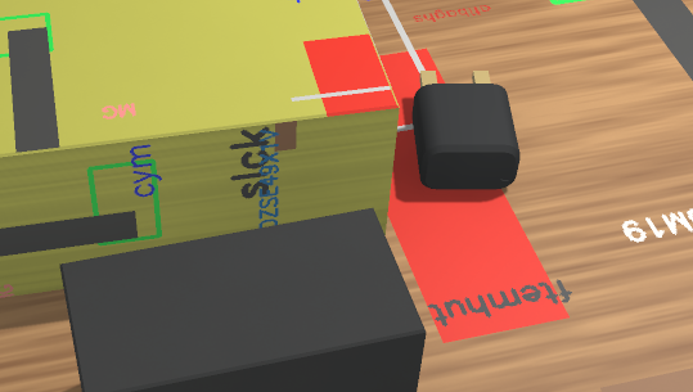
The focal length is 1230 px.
Measured from the camera, the point at (x=88, y=117) is 16 inches away.
Going straight from the box @ (x=104, y=94) to the plug @ (x=464, y=134) covers 6 inches.
The distance from the point at (x=88, y=117) to the point at (x=378, y=18) is 8 inches.
Checking the plug @ (x=464, y=134) against the box @ (x=104, y=94), the farther from the camera turns out to be the plug.
The point at (x=403, y=185) sits deeper in the scene than the point at (x=17, y=224), by 3 inches.
The estimated depth of the point at (x=378, y=18) from the camera is 22 inches.
The distance between the lens and the point at (x=106, y=224) is 17 inches.
